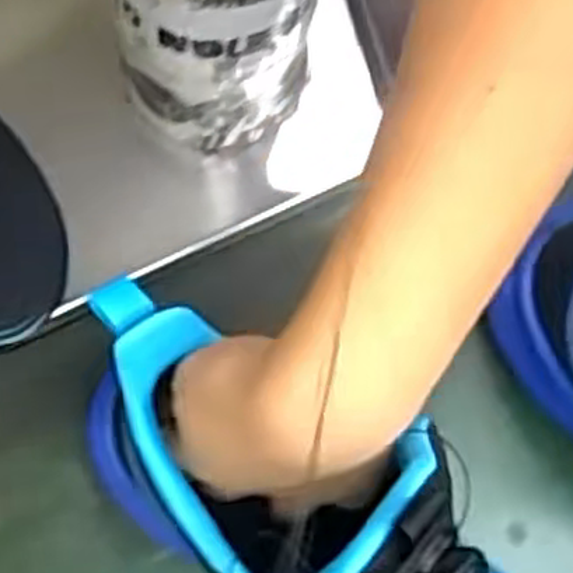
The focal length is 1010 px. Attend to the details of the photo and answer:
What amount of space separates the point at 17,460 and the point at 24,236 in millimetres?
107

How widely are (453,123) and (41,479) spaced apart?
0.867ft

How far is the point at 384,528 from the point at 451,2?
0.464 feet

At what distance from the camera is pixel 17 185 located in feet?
1.29

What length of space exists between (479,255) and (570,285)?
139mm

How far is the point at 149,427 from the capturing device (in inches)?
13.80

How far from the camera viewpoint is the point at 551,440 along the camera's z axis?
1.516 ft

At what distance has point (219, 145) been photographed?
450mm

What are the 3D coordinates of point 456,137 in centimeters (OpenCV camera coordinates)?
(4.1, -3.7, 25.5)

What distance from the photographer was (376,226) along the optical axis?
26.8 centimetres

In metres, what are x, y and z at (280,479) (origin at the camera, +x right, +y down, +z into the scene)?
(-0.002, 0.063, 0.328)

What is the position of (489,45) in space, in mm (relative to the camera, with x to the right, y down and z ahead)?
(48, -58, 249)

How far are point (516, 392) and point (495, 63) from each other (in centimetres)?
25.0

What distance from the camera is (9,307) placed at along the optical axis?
384mm

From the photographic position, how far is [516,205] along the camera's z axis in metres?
0.27

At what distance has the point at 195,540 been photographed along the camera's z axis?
33.7cm

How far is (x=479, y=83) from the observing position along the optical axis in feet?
0.82
